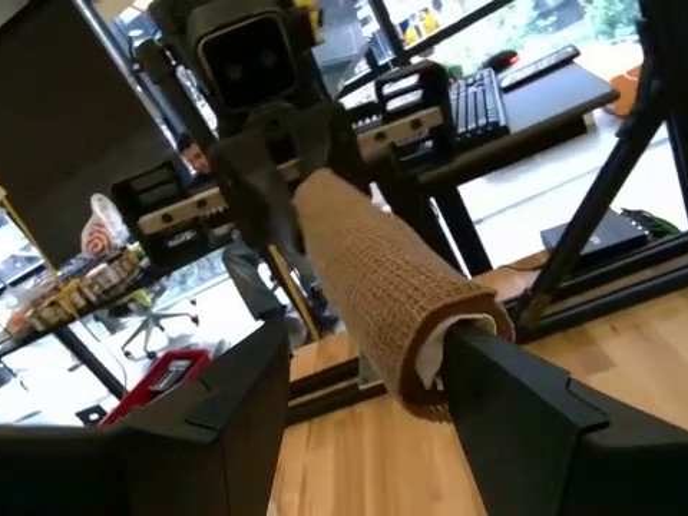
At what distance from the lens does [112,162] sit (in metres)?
3.172

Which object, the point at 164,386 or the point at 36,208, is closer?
the point at 164,386

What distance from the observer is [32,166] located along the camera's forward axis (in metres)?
3.153

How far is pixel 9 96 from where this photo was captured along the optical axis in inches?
118.03

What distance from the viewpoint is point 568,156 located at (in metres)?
2.765

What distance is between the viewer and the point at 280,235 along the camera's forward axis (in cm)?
19.5

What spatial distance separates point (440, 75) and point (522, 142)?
668mm

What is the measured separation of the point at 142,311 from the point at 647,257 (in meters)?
3.365

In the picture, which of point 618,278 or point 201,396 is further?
point 618,278

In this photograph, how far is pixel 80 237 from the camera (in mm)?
3334

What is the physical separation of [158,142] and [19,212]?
121.1cm

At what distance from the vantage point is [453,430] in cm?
52.8

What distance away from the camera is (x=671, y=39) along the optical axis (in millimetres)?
417

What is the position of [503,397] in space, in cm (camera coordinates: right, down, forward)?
(2.6, 2.3, 7.7)

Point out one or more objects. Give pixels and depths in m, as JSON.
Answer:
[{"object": "fabric", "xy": [390, 293], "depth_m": 0.112}]

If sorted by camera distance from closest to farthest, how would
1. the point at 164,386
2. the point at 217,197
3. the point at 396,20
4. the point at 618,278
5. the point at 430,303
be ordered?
the point at 430,303, the point at 217,197, the point at 618,278, the point at 164,386, the point at 396,20

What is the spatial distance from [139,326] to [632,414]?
11.924 ft

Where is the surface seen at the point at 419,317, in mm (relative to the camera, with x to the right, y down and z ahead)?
(16, 13, 101)
